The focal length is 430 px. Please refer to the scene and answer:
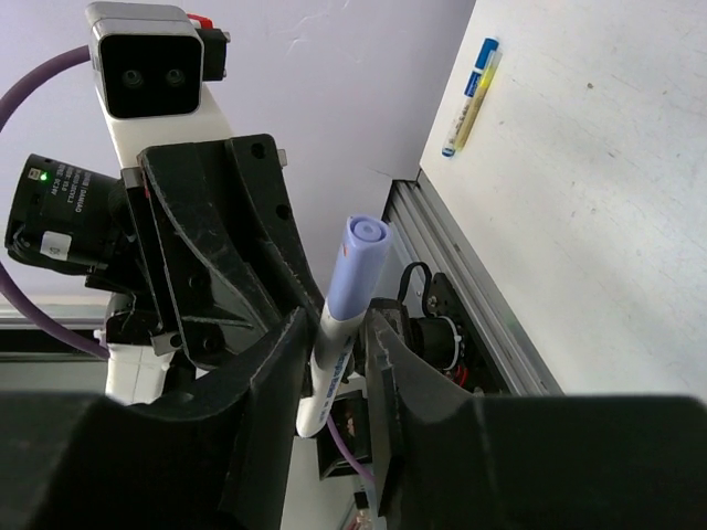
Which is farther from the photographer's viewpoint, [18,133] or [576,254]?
[18,133]

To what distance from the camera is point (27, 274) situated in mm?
692

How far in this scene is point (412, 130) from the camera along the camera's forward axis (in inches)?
26.90

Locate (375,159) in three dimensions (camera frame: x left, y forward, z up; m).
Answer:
(-0.034, 0.703, 0.182)

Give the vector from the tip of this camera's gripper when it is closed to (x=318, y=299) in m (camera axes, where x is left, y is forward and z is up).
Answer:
(0.008, 0.024, 0.005)

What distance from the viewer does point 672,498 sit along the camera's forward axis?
30 millimetres

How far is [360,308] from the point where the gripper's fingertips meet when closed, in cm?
3.0

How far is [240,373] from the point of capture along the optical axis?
90 mm

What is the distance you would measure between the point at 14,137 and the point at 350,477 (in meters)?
0.838

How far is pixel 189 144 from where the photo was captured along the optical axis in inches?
7.40

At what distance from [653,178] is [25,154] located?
2.378 feet

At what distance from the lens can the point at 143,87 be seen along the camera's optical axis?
0.623ft

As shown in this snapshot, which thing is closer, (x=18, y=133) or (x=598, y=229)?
(x=598, y=229)

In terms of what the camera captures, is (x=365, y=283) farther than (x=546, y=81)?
No

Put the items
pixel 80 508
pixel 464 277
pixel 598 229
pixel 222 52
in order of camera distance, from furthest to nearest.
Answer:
pixel 464 277, pixel 598 229, pixel 222 52, pixel 80 508

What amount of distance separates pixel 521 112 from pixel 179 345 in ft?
1.301

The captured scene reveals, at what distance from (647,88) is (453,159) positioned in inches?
10.77

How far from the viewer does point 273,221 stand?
195 mm

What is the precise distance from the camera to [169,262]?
0.191 meters

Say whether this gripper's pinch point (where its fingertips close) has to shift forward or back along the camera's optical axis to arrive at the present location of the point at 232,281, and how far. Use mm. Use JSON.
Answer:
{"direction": "forward", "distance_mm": 20}

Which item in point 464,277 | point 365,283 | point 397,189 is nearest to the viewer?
point 365,283

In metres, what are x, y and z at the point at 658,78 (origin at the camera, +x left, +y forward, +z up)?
(-0.214, 0.299, 0.135)

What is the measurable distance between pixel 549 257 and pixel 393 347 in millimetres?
336

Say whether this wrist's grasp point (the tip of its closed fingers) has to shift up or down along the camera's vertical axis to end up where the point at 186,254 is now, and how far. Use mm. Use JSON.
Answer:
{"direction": "up", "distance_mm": 24}

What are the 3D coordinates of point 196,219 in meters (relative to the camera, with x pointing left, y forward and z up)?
(0.066, 0.180, 0.022)

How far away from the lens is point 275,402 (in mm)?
93

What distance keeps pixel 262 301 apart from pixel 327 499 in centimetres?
112.9
